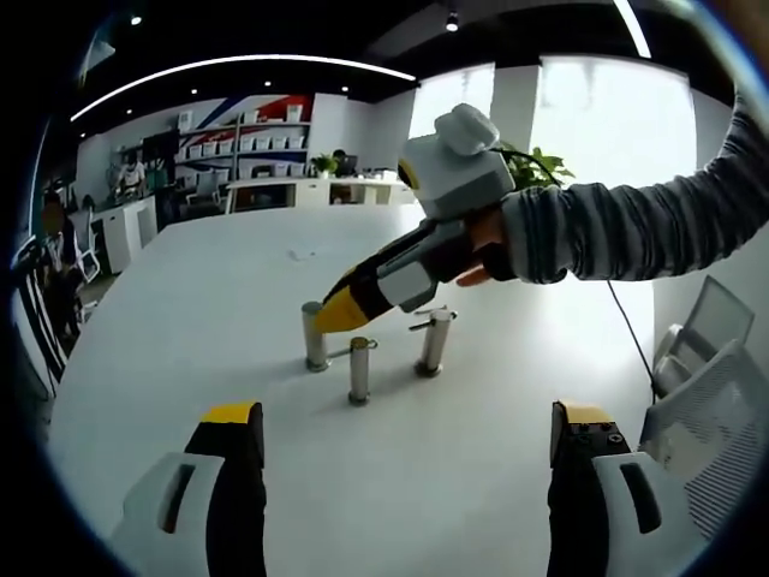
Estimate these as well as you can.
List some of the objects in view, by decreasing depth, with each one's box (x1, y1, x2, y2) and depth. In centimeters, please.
1. white storage bin: [273, 162, 288, 177]; 424.1 cm
2. white storage bin: [287, 105, 303, 123]; 382.3 cm
3. white storage bin: [256, 136, 272, 150]; 379.5 cm
4. green potted plant: [310, 154, 338, 178]; 294.9 cm
5. white desk: [226, 177, 413, 214]; 260.2 cm
6. green potted plant: [502, 142, 574, 190]; 72.6 cm
7. silver metal cylinder: [415, 309, 455, 377]; 24.0 cm
8. silver metal cylinder: [302, 302, 330, 373]; 22.4 cm
9. silver metal cylinder: [348, 337, 372, 406]; 19.7 cm

